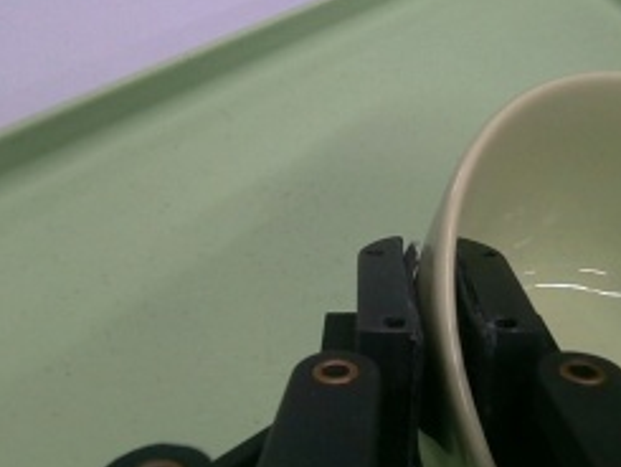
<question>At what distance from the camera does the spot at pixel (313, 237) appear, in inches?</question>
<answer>about 6.1 in</answer>
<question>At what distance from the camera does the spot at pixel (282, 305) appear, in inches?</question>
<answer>about 5.6 in</answer>
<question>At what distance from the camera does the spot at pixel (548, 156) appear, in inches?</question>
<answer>about 5.4 in</answer>
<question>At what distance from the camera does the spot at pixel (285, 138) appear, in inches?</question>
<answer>about 6.7 in</answer>
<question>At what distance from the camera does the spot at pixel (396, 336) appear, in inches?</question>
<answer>about 3.0 in</answer>
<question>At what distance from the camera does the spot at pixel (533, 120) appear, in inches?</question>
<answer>about 4.7 in</answer>
